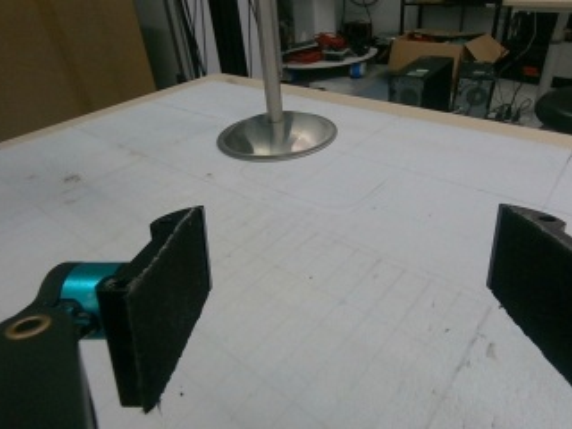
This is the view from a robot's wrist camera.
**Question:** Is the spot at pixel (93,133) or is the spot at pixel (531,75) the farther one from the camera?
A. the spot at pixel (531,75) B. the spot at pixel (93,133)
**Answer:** A

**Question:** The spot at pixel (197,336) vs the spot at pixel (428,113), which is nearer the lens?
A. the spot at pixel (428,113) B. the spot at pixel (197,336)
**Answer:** B

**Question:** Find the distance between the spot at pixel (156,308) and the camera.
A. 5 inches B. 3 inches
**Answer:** B

